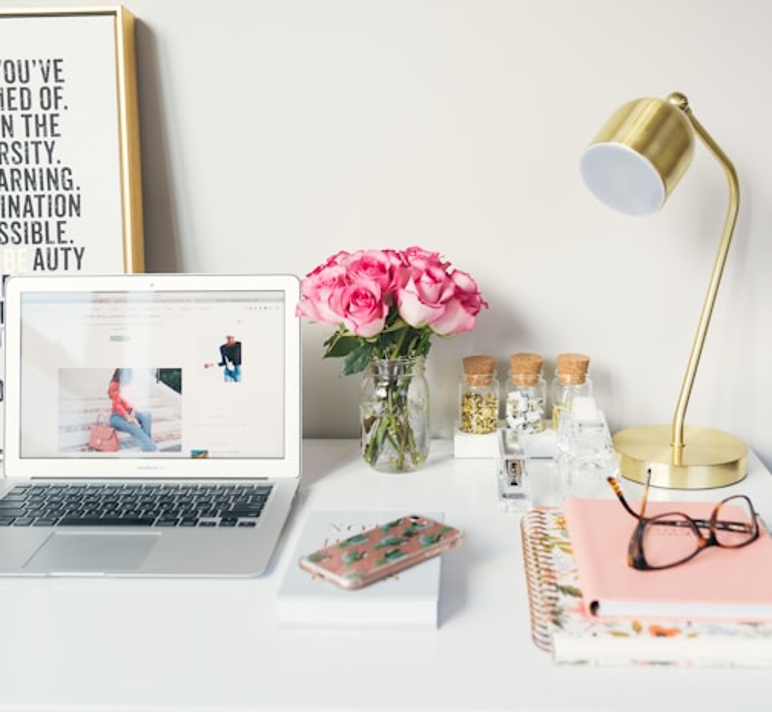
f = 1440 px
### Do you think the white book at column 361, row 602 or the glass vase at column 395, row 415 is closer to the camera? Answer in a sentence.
In the depth comparison of the white book at column 361, row 602 and the glass vase at column 395, row 415, the closer one is the white book.

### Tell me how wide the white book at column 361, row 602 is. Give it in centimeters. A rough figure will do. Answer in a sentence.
The real-world width of the white book at column 361, row 602 is close to 13 centimeters.

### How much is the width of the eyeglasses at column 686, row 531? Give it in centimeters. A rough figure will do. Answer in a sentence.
In reality, the eyeglasses at column 686, row 531 is 12 centimeters wide.

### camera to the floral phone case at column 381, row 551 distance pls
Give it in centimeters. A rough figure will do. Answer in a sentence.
From the viewpoint of this photo, the floral phone case at column 381, row 551 is 132 centimeters away.

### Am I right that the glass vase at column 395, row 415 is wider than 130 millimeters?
no

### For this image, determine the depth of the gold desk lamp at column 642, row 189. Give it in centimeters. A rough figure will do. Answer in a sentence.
The gold desk lamp at column 642, row 189 appears at a camera distance of 147 centimeters.

